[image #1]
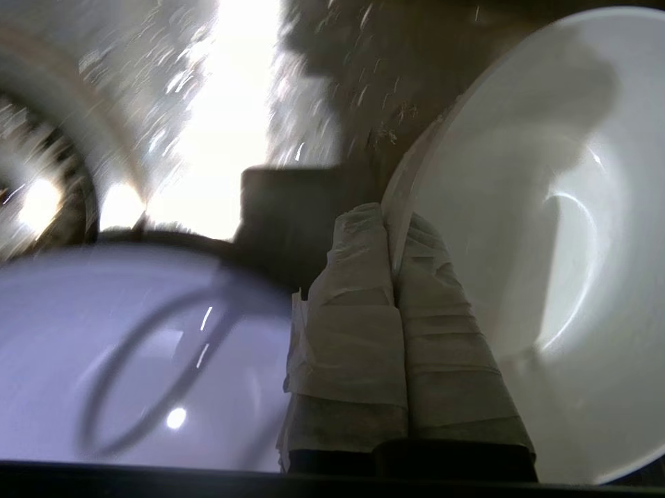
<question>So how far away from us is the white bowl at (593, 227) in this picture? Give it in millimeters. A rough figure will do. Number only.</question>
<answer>177</answer>
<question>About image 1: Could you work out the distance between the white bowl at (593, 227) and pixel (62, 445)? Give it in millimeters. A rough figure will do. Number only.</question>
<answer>220</answer>
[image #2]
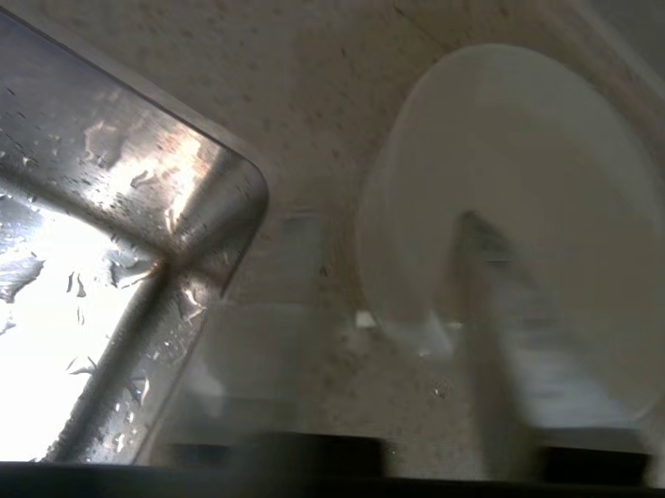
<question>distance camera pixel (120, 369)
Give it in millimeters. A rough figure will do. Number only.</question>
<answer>295</answer>
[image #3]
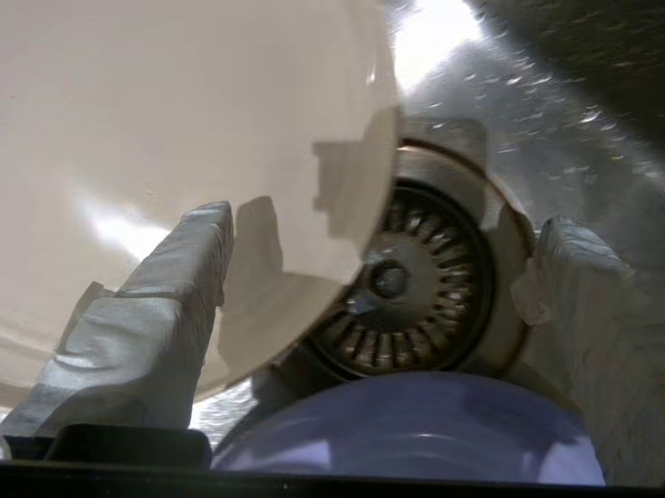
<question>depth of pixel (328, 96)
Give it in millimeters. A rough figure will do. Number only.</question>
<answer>138</answer>
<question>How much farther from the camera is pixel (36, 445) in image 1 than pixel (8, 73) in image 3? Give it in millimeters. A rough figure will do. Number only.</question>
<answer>28</answer>
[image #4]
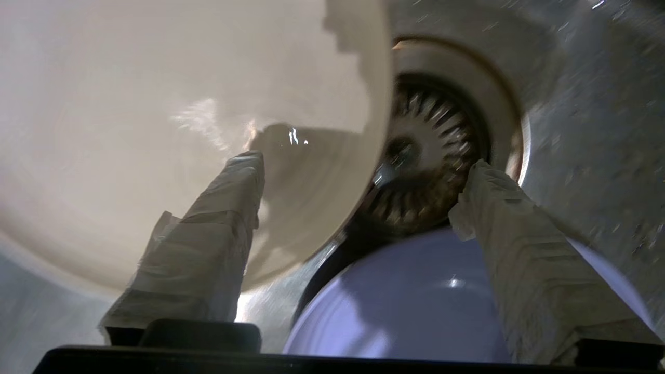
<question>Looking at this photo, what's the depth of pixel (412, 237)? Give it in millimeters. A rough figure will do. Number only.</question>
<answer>169</answer>
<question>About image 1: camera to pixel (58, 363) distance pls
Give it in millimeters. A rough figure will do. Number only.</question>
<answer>157</answer>
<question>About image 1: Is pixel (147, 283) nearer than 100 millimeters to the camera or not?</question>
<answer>No</answer>
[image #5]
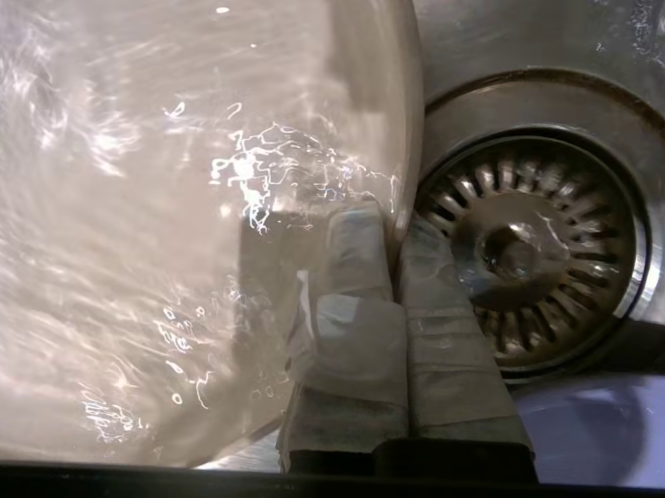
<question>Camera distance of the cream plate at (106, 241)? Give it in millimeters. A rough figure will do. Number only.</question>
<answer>159</answer>
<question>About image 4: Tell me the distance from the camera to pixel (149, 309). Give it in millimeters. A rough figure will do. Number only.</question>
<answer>68</answer>
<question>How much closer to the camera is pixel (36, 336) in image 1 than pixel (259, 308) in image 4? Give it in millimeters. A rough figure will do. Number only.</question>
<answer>26</answer>
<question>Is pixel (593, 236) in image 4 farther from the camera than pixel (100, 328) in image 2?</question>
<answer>No</answer>
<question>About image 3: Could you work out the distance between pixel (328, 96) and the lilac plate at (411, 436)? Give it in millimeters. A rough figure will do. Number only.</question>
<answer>112</answer>
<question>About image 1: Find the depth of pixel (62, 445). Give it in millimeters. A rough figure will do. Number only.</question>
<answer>165</answer>
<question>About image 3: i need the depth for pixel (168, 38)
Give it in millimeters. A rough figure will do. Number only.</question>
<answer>138</answer>
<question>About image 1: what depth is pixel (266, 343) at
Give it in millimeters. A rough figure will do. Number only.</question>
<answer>162</answer>
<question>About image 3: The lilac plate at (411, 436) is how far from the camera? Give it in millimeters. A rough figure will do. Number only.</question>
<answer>145</answer>
